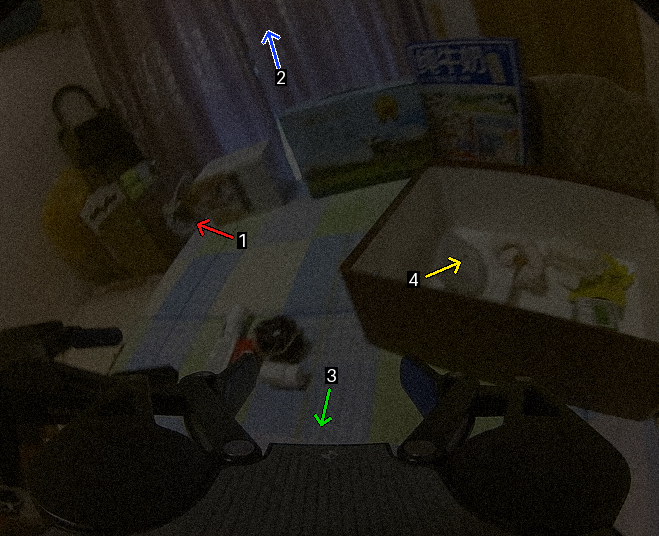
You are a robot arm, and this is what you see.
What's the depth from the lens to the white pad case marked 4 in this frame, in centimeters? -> 34.3 cm
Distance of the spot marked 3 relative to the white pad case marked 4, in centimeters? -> 24.2 cm
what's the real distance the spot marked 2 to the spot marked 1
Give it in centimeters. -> 99.4 cm
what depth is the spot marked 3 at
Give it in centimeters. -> 30.1 cm
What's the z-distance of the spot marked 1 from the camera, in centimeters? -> 119.6 cm
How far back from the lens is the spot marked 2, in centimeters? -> 108.9 cm
